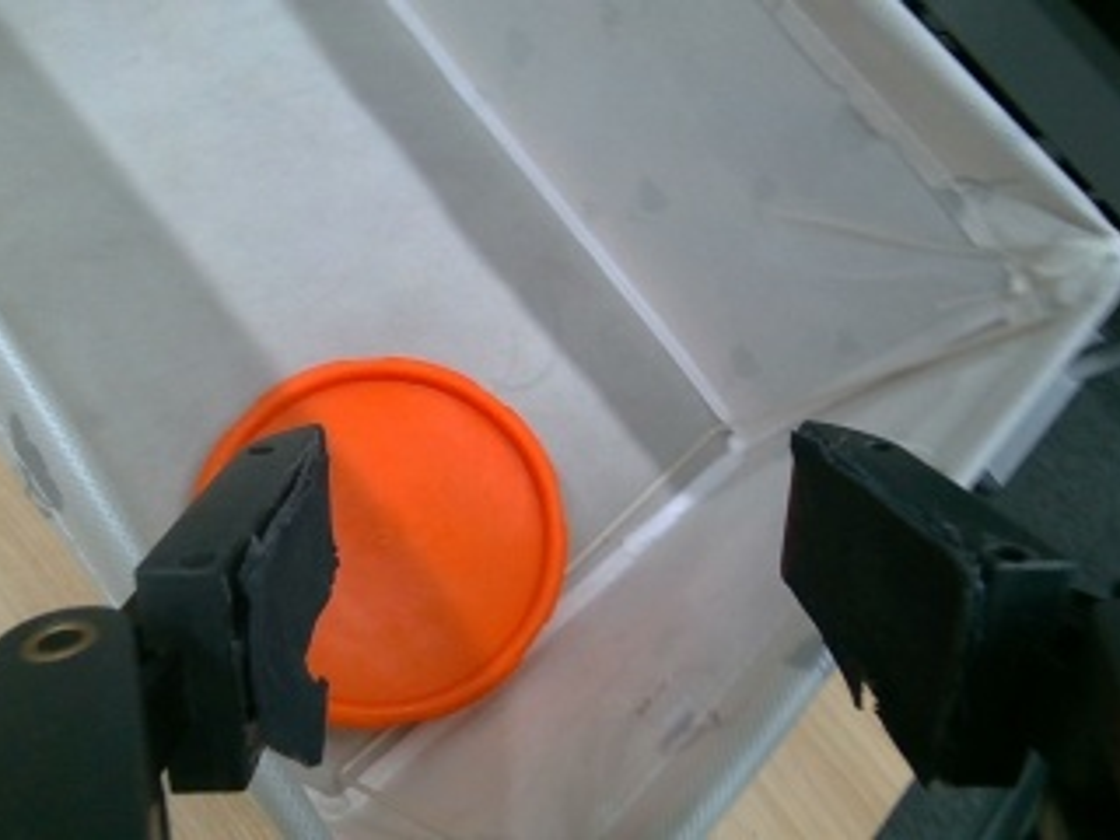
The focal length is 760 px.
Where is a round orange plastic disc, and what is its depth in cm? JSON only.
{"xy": [449, 512], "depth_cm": 31.7}
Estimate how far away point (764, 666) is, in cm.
16.2
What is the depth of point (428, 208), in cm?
38.4
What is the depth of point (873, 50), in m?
0.255
